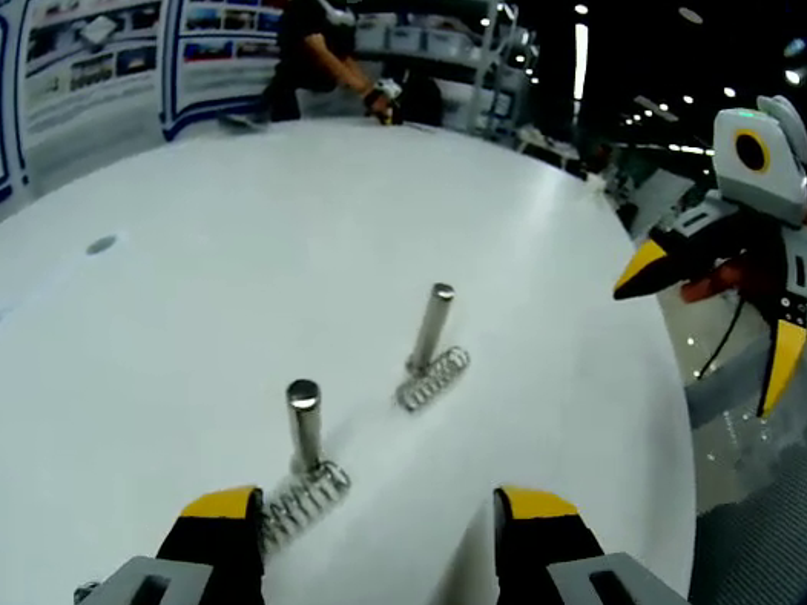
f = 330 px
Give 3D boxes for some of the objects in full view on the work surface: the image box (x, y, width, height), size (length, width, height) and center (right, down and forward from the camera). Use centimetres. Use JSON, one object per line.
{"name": "silver metal pin", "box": [287, 379, 35, 95], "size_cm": [1.2, 1.1, 5.8], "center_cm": [-3.7, 5.2, 11.3]}

